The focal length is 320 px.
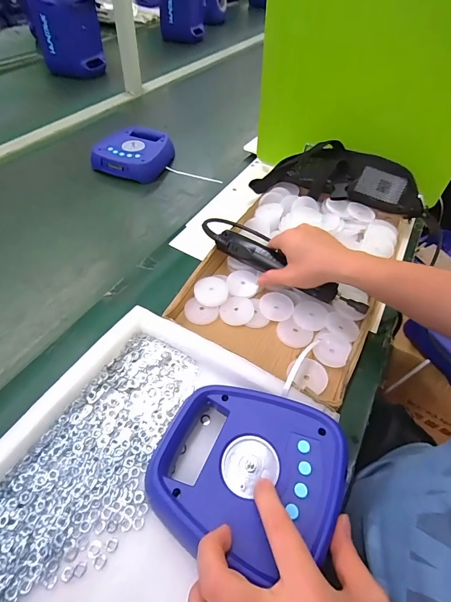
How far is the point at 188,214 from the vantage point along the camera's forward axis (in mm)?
653

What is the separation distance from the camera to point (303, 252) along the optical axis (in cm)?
42.3

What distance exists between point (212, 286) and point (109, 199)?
0.344 metres

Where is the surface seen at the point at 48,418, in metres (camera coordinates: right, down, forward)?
(-0.192, 0.128, 0.350)

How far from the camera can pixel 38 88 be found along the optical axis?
3.606 feet

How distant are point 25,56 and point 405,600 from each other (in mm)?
1656

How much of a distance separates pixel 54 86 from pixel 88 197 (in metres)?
0.743

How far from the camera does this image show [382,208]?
0.596 m

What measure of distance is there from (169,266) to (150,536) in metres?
0.375

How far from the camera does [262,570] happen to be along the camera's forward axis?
0.244m

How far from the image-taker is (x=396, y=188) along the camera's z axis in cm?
58.6

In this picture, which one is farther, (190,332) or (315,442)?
(190,332)

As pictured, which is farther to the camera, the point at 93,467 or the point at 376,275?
the point at 376,275

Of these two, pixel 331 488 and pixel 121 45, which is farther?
pixel 121 45

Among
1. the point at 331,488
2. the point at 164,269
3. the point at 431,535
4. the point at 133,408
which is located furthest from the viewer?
the point at 164,269

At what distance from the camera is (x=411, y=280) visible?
15.55 inches

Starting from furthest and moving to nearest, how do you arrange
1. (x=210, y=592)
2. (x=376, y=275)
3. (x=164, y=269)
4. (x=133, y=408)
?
(x=164, y=269) → (x=376, y=275) → (x=133, y=408) → (x=210, y=592)

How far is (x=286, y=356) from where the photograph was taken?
44.2 centimetres

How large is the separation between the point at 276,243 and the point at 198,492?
0.331m

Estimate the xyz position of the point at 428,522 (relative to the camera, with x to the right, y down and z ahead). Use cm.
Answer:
(15.4, 16.8, 24.5)

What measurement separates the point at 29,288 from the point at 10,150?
1.565 feet

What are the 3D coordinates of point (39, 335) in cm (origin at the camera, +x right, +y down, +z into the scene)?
(-26.3, 4.9, 45.7)

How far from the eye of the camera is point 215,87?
1.126 metres
